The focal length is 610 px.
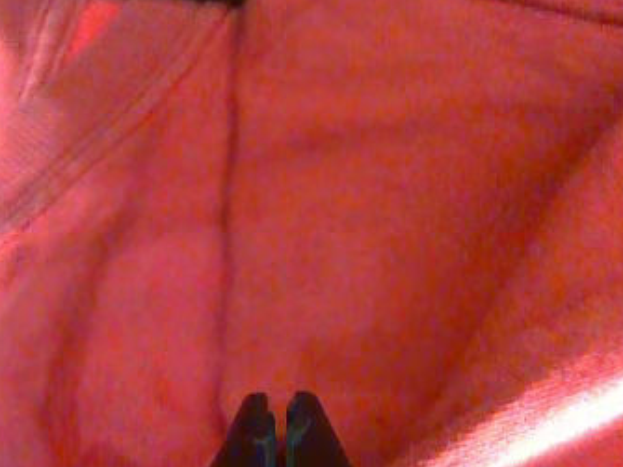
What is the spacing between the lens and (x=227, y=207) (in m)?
0.195

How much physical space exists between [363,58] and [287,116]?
0.029m

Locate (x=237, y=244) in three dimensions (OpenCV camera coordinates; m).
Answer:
(-0.025, 0.004, 0.198)

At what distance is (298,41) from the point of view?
0.178 m

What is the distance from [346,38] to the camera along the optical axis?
0.181 m

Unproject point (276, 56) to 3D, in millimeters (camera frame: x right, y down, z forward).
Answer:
(-11, -53, 179)

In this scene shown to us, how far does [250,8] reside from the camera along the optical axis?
17.0 cm

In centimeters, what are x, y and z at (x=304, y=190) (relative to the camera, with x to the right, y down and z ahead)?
(-0.3, -1.4, 19.6)

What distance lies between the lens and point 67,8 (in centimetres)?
16.2

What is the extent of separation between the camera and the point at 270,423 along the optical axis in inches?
3.24

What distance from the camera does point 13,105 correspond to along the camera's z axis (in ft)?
0.565

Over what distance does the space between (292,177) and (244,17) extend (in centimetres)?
5.2

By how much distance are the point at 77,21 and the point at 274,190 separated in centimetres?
7.7

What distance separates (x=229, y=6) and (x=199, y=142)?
0.137 ft

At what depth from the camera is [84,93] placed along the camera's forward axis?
0.568ft

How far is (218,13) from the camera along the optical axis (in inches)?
6.70

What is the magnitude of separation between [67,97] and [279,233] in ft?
0.254
